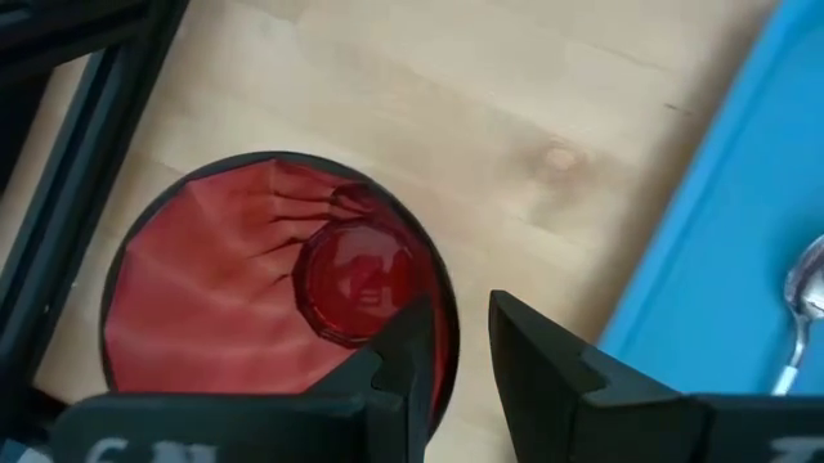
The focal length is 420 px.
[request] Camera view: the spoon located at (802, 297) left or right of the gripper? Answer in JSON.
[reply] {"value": "right"}
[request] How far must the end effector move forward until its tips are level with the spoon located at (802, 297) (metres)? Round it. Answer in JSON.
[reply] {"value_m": 0.08}
